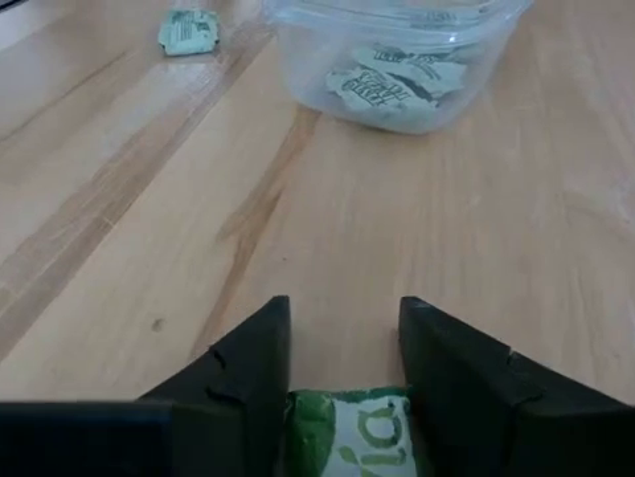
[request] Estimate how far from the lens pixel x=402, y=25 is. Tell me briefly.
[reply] About 6.6 inches.
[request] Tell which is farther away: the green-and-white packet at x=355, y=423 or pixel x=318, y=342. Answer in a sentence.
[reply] Pixel x=318, y=342 is further away.
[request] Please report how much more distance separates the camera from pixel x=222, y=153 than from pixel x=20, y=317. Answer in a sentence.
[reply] That's about 2.4 inches.
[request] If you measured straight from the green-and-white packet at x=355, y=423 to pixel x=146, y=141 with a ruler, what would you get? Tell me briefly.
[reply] 6.3 inches or so.
